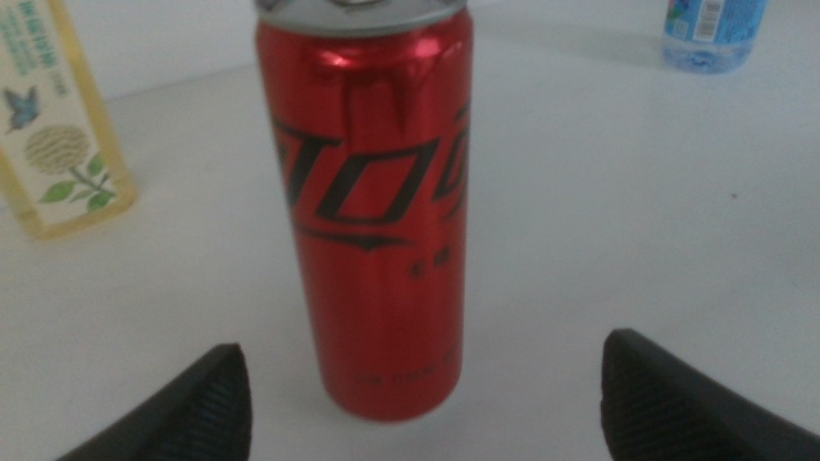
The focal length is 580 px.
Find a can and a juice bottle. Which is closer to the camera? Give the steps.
Can: pixel (365, 204), depth ≈ 15.4 cm
Juice bottle: pixel (53, 122), depth ≈ 28.8 cm
Comparison: 15.4 < 28.8
Closer: can
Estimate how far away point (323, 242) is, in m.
0.166
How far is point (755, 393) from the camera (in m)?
0.219
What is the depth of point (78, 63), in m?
0.292
